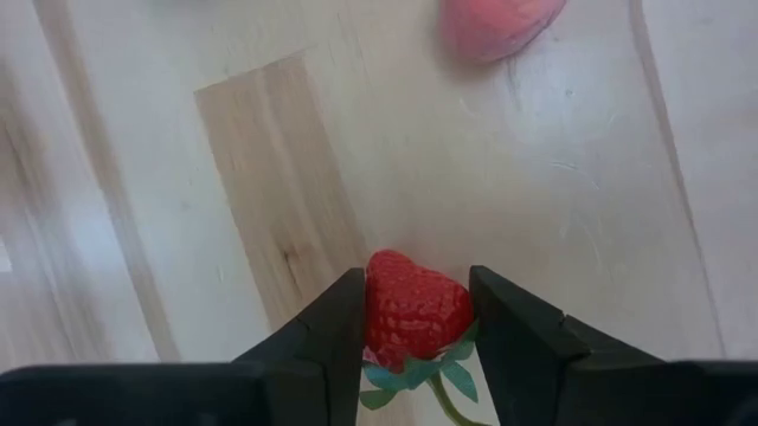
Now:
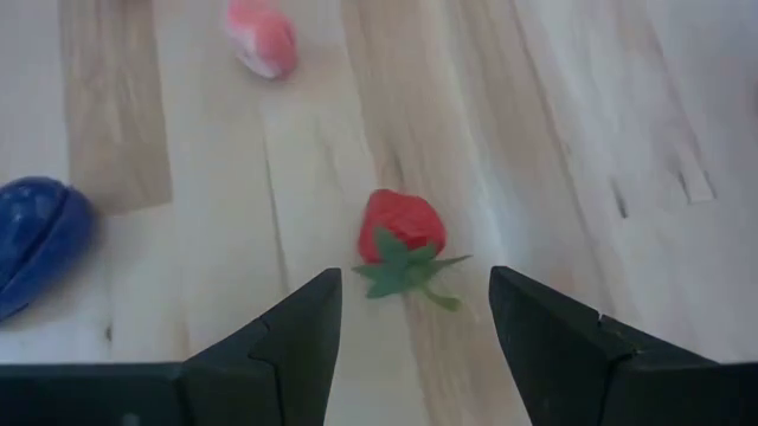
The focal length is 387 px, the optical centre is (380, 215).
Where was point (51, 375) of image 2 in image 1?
on the gripper
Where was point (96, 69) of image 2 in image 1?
out of view
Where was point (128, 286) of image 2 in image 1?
out of view
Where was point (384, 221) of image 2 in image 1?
moved
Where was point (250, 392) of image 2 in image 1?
on the gripper
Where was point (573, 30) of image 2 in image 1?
out of view
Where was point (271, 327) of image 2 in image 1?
on the gripper
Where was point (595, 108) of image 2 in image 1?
out of view
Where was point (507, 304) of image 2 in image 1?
on the gripper
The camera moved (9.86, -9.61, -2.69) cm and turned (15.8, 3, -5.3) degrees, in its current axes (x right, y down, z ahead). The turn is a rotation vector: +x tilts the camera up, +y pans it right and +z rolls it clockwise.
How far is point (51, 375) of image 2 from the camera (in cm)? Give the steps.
Same point in image 1: it moves with the camera, so can't triangulate
Depth: about 3.5 cm
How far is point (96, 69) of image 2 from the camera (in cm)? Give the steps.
Same point in image 1: out of view, so can't triangulate
Depth: about 18.2 cm
